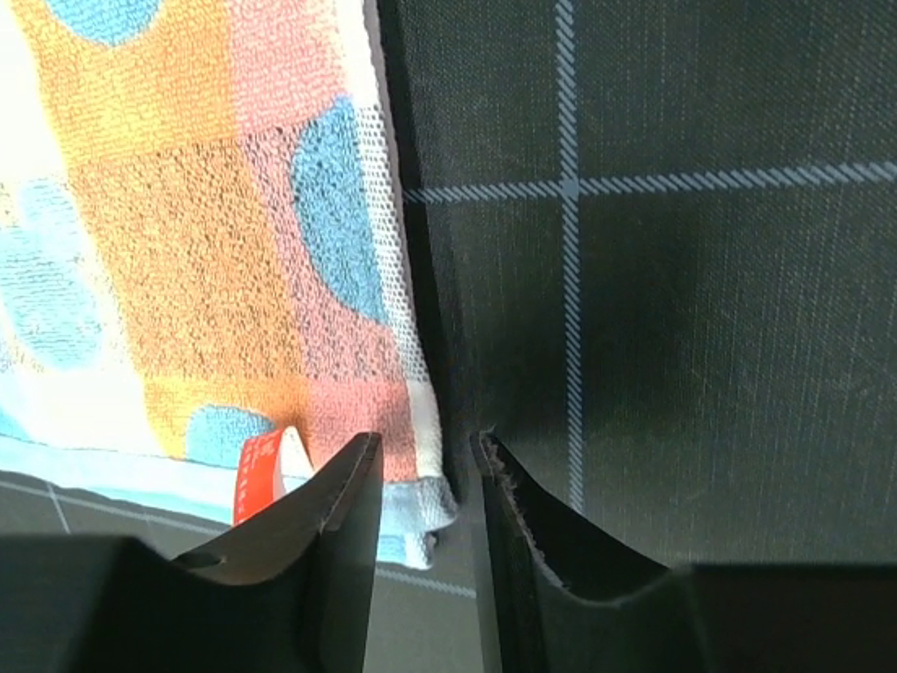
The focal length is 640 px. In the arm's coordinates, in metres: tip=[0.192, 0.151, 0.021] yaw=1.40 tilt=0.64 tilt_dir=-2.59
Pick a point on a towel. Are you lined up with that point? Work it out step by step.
Towel: pixel (160, 267)
Spot straight below the gripper: (433, 442)
Error right in the picture ~ -0.078 m
Error up in the picture ~ 0.035 m
Picture right, in the arm's axes = (cos(yaw), sin(yaw)) = (cos(1.40), sin(1.40)) = (0.170, 0.985)
Picture up, in the arm's axes = (-sin(yaw), cos(yaw)) = (-0.985, 0.170)
Move = error right * picture right + error up * picture up = -0.078 * (0.170, 0.985) + 0.035 * (-0.985, 0.170) = (-0.048, -0.071) m
Goal = tip + move = (0.192, 0.151) + (-0.048, -0.071) = (0.144, 0.080) m
Distance to move = sqrt((-0.048)**2 + (-0.071)**2) = 0.086 m
Lined up (within 0.02 m)? 0.086 >= 0.02, so no
